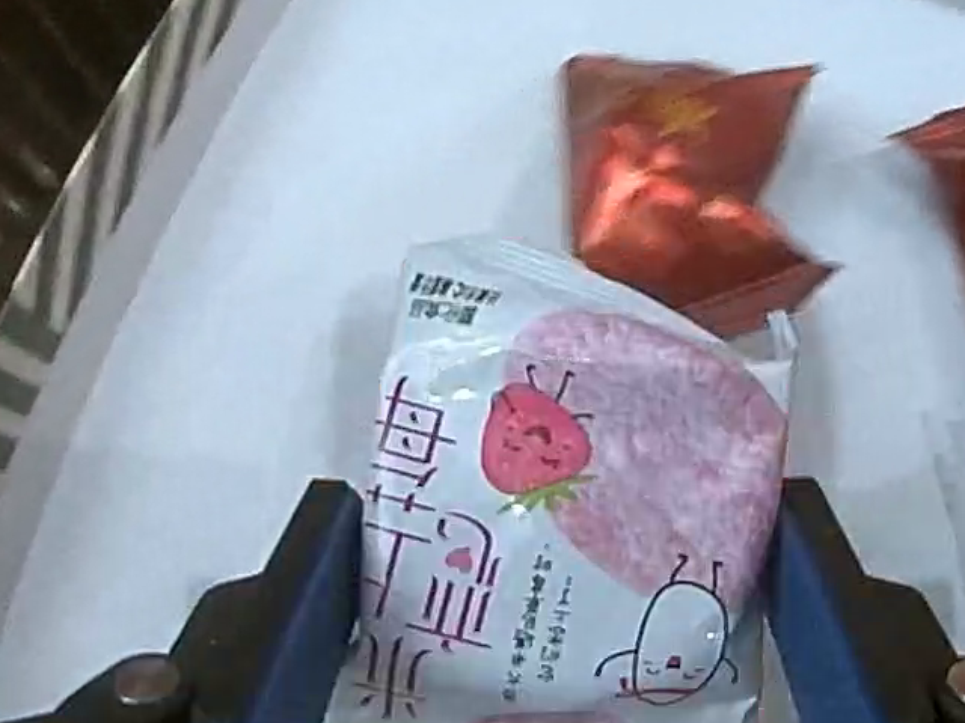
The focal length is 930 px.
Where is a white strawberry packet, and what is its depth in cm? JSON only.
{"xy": [551, 683], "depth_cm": 10.1}
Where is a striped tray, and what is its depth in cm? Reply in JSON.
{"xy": [341, 91], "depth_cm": 18.9}
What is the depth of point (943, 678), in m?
0.07
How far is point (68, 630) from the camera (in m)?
0.15
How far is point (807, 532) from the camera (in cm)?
10.2
